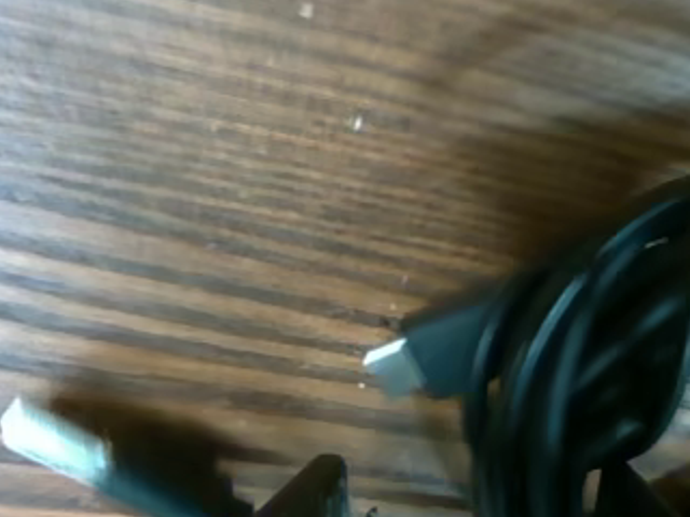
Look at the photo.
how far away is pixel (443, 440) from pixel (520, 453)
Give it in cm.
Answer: 2.0 cm
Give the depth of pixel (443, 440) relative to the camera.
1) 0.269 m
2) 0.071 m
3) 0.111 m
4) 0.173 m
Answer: 3
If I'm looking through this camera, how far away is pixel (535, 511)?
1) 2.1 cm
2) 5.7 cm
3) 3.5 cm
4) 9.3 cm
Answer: 4
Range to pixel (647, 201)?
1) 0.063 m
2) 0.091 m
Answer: 2
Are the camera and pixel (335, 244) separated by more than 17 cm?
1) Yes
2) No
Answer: 2
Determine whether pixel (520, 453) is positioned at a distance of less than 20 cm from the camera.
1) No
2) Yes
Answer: 2
